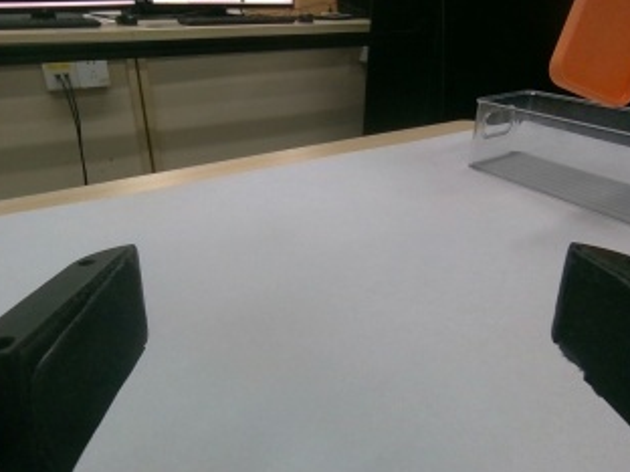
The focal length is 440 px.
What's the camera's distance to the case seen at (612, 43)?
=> 32.6 cm.
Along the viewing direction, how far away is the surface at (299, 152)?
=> 58.8 cm.
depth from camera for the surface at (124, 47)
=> 106.3 cm.
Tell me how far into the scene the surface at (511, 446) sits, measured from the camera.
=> 18.6 cm.
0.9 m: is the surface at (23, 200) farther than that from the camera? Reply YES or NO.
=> NO.
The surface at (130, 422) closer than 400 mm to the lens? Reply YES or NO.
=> YES.
